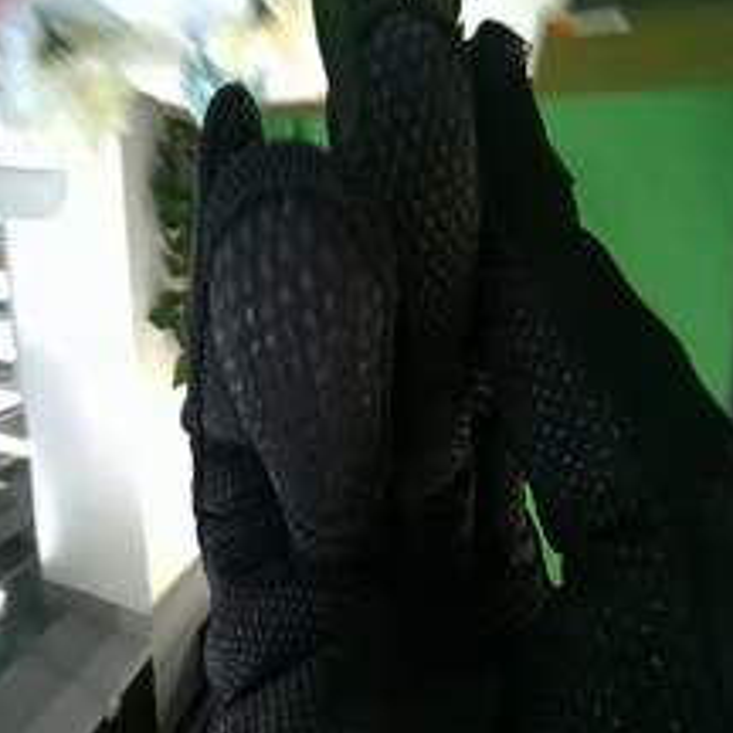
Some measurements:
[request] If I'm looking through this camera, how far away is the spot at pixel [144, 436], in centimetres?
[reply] 283 cm
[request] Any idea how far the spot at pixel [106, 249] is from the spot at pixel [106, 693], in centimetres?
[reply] 174 cm
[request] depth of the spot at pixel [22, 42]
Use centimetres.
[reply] 20 cm
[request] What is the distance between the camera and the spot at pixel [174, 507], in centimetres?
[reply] 312 cm
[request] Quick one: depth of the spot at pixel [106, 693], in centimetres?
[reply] 270 cm
